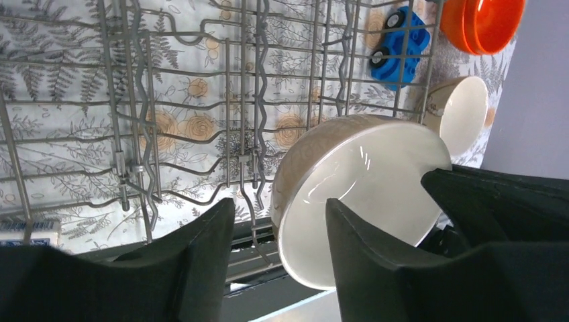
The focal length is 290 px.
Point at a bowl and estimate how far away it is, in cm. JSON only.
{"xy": [358, 161], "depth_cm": 18.6}
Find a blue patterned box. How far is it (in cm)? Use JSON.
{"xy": [46, 229], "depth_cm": 23.6}
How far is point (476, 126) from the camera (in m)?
0.444
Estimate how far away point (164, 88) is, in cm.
26.2
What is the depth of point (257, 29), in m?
0.287
